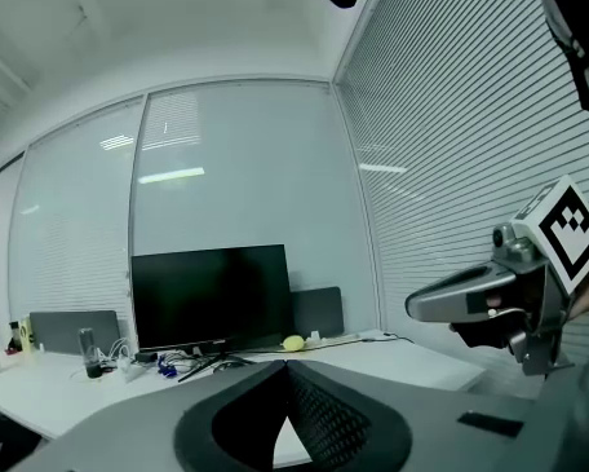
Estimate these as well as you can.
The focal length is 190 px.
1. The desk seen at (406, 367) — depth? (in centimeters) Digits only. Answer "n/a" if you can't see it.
48.9
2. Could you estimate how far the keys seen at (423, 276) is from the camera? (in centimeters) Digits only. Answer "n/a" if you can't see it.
n/a
